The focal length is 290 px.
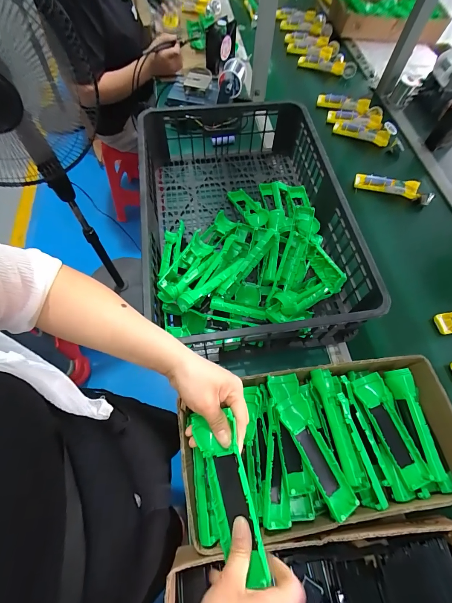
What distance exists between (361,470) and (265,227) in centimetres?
45.4

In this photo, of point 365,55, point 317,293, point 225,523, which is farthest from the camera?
point 365,55

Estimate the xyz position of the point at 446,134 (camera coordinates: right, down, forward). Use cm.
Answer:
(58.8, -44.5, 76.5)

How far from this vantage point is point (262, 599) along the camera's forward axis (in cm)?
25.2

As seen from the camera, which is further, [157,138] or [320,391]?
[157,138]

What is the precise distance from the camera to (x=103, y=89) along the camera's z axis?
3.127 ft

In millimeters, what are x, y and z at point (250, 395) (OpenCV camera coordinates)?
(37, 145, 442)

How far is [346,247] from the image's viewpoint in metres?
0.571

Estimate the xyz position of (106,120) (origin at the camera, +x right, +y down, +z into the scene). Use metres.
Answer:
(-0.461, -0.698, 1.105)

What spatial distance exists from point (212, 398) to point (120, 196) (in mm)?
1522

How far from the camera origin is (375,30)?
0.963 m

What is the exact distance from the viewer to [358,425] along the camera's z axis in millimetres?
453

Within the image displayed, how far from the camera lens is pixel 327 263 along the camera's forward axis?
55.2 centimetres

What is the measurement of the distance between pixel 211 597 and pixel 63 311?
31.0 centimetres

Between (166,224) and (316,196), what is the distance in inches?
14.04

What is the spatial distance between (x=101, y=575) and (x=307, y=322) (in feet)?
1.224

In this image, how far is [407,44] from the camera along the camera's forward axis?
781mm

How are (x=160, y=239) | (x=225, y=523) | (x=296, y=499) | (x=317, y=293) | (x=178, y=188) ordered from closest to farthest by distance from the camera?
(x=225, y=523) → (x=296, y=499) → (x=317, y=293) → (x=160, y=239) → (x=178, y=188)

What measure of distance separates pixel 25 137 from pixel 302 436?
3.015 ft

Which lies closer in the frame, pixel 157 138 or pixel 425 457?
pixel 425 457

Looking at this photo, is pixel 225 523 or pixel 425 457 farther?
pixel 425 457

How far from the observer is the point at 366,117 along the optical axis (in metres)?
0.833

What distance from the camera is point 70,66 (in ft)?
2.259
